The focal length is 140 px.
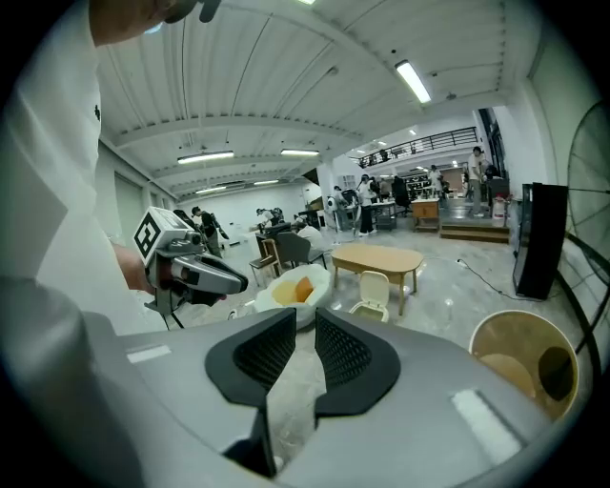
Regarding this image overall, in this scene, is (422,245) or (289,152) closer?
(422,245)

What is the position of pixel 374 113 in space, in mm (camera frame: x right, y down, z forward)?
(1484, -2752, 2426)

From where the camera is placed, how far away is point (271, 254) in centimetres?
220.5

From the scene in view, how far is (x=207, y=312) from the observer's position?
1637 mm

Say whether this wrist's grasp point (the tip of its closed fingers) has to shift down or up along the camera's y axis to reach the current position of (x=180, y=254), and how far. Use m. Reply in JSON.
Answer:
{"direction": "up", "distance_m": 0.030}

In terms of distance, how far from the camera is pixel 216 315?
154.3 centimetres

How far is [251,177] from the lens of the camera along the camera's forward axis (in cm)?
480.0

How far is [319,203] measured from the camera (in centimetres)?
525.1

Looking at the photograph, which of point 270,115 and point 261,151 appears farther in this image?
point 261,151

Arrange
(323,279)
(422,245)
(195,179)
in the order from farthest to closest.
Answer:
(195,179), (422,245), (323,279)

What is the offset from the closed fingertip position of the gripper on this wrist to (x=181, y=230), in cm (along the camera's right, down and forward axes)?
(-19.2, -6.7, 8.1)

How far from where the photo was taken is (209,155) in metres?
2.34

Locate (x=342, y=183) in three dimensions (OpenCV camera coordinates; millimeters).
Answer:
(1318, -2030, 5049)

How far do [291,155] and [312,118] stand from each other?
201.8cm

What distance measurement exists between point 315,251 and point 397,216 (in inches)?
124.77

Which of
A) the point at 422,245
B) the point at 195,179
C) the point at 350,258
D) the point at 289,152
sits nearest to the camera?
the point at 350,258

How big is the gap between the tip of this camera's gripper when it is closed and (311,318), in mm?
1169

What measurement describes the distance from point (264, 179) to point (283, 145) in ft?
5.62

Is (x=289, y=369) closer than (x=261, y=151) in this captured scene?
Yes

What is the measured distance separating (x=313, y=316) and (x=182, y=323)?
178.1 centimetres

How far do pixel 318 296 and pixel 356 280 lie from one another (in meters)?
0.90

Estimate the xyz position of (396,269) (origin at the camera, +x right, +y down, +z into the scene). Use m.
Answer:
(0.718, 0.246, 1.045)

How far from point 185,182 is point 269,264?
4.62 m

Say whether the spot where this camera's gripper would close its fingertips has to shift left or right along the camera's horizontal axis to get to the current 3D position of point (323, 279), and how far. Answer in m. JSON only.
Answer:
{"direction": "right", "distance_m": 0.163}

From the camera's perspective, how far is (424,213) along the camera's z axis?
2714 mm

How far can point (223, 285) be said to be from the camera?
176 millimetres

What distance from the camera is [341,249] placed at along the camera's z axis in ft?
5.87
